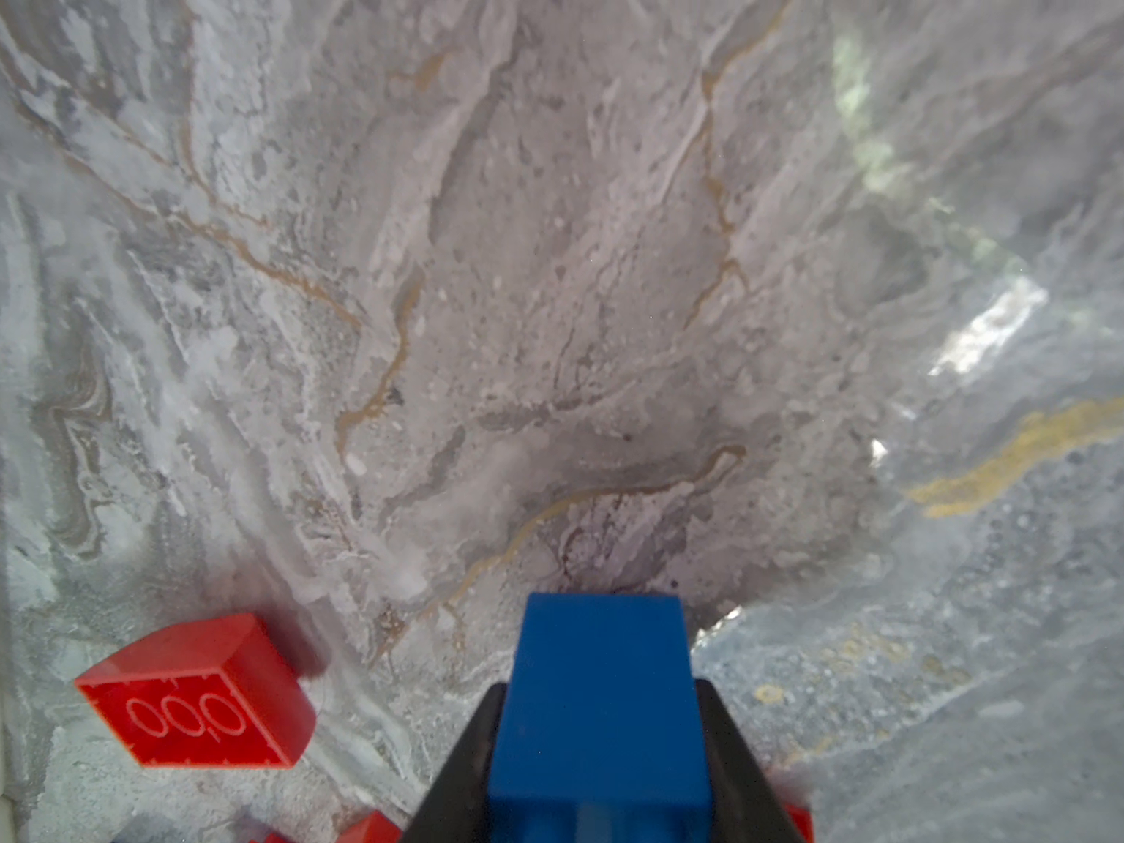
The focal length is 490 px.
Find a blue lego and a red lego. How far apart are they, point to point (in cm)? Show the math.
Blue lego: pixel (597, 781), depth ≈ 6.9 cm
Red lego: pixel (197, 697), depth ≈ 12.5 cm
Difference across the image ≈ 10.4 cm
Depth difference = 12.5 - 6.9 = 5.6 cm
Total distance = sqrt(difference across the image^2 + depth difference^2) = sqrt(10.4^2 + 5.6^2) = 11.8 cm
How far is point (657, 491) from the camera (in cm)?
9.4
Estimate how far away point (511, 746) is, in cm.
7.3
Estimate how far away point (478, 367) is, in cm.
9.4
